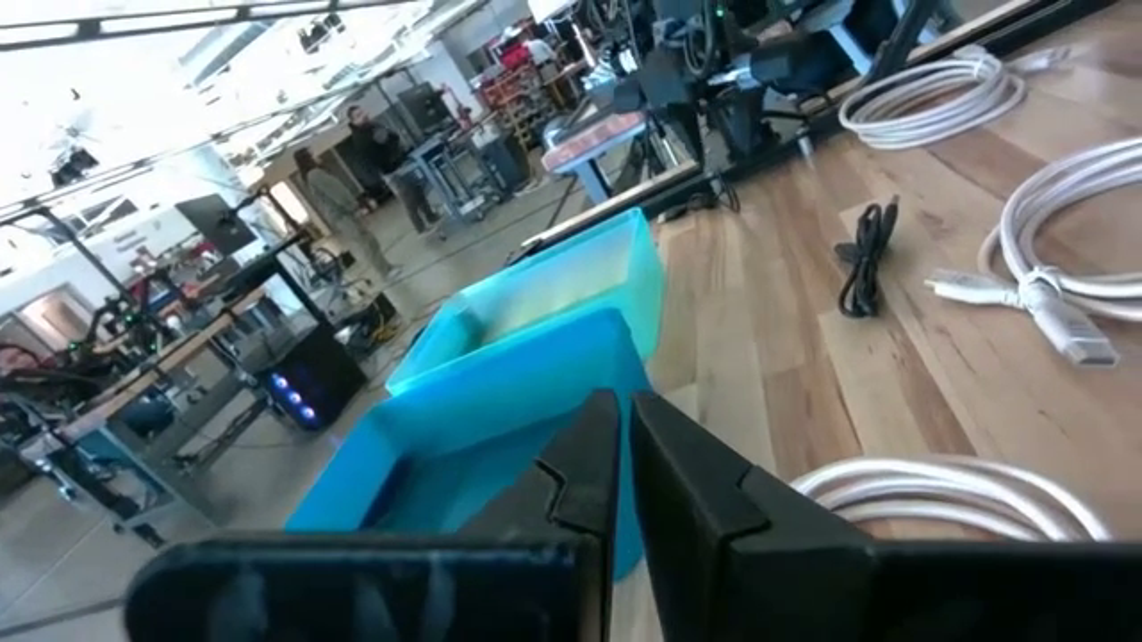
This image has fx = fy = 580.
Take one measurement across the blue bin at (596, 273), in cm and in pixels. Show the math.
True span ≈ 27.6 cm
Edge pixels: (392, 393), (664, 272)
Apparent span = √((664 - 392)² + (393 - 272)²) = 298 px
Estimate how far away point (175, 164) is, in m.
4.368
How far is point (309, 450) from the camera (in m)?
3.234
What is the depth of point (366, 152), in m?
5.079
